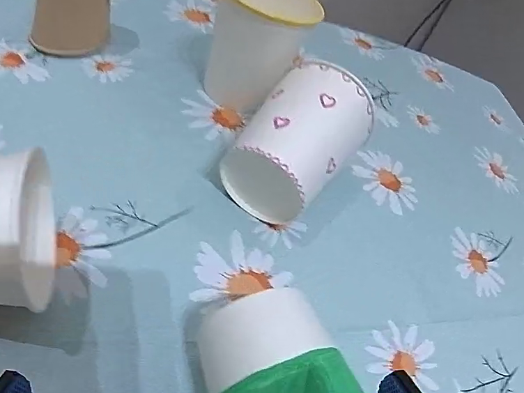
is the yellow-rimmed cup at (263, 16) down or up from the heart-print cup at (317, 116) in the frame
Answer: up
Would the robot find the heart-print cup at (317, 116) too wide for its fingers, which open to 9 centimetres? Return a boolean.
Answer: false
